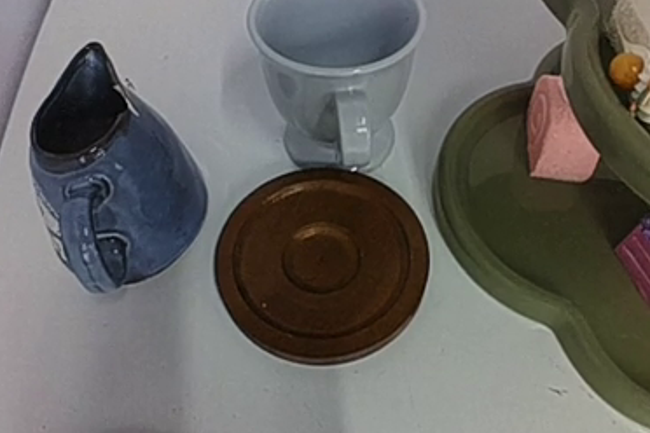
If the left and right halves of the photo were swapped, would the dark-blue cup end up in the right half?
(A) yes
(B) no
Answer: (A) yes
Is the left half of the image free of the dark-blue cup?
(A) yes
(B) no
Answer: (B) no
